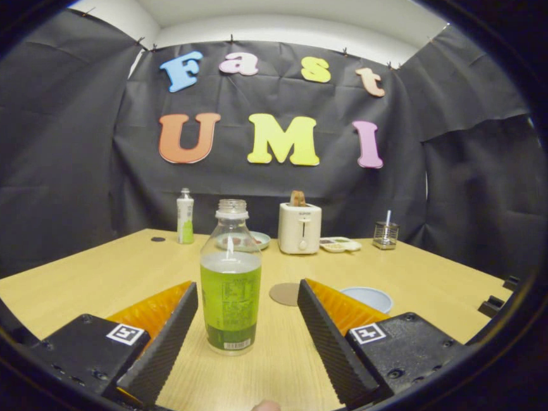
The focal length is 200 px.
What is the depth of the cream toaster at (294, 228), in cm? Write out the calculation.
Actual size: about 13.1 cm
Edge pixels: (278, 228), (320, 229)
Size in the image = sqrt((320 - 278)^2 + (229 - 228)^2) = 42 px
Distance = focal length * actual size / size in the image = 200 * 13.1 / 42 = 62.4 cm
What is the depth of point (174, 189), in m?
0.902
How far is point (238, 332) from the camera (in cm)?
16.7
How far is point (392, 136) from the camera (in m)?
0.881
